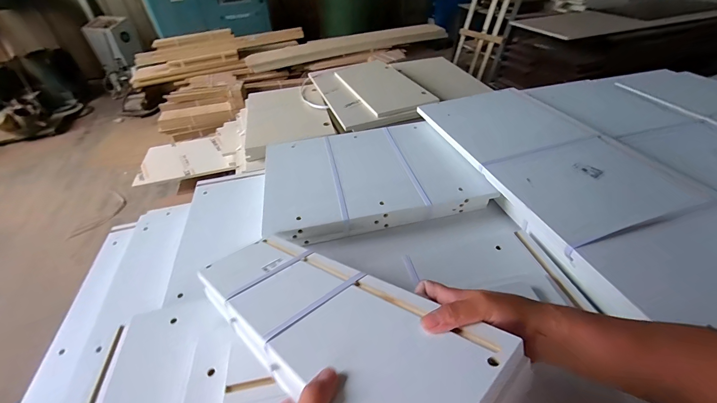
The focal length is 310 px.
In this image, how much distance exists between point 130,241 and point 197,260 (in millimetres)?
274

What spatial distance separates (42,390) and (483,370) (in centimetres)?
79.0

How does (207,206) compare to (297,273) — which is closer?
(297,273)

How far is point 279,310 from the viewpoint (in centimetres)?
47.8

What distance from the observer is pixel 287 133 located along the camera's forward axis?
4.577ft

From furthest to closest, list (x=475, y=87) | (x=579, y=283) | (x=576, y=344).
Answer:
(x=475, y=87)
(x=579, y=283)
(x=576, y=344)

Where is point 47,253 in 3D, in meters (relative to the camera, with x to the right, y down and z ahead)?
(-1.897, 0.317, 1.897)

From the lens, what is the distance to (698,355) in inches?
10.75

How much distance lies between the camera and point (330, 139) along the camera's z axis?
3.109ft

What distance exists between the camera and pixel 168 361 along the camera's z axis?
49.9cm

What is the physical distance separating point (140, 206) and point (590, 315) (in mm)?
2613

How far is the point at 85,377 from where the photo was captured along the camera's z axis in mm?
578

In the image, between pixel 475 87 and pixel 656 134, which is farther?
pixel 475 87

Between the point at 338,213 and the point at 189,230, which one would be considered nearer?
the point at 338,213

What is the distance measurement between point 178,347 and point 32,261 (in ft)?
6.950

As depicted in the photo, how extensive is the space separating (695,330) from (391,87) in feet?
5.620

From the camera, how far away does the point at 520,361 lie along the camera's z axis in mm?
270

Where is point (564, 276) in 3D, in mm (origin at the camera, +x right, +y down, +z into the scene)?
(386, 140, 584)

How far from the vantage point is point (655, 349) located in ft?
0.932

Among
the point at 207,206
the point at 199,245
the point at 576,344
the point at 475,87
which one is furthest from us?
the point at 475,87

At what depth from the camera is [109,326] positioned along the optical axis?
67.0 cm

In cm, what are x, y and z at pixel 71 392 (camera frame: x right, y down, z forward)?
(-51.8, 34.5, 56.1)

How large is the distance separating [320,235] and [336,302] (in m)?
0.309
